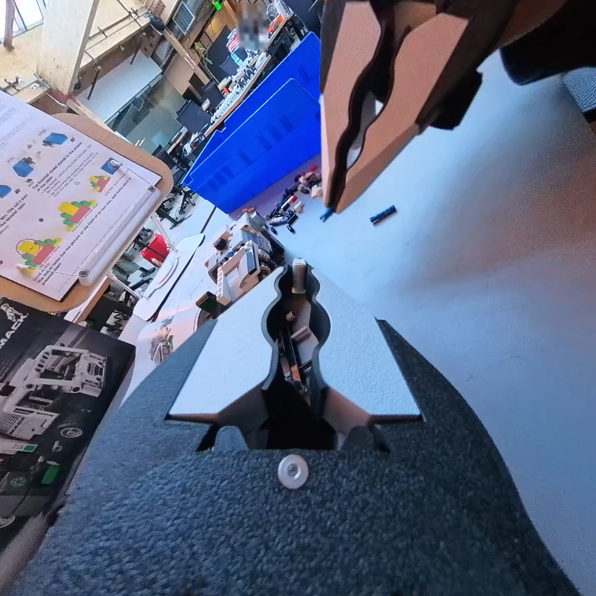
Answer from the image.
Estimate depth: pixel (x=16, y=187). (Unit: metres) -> 0.415 m
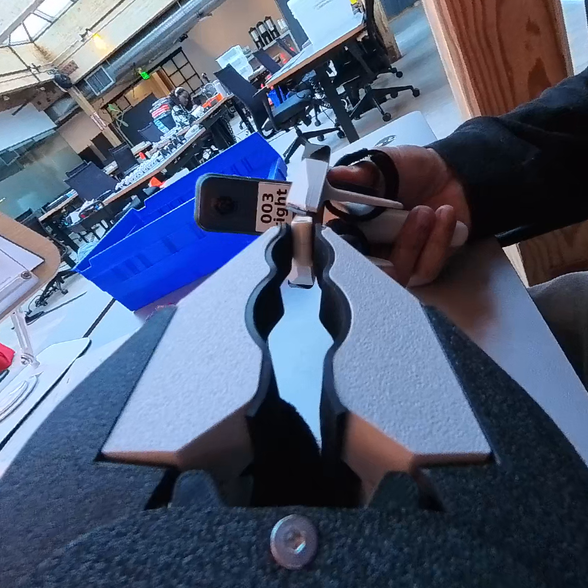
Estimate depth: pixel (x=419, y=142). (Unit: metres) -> 0.505 m
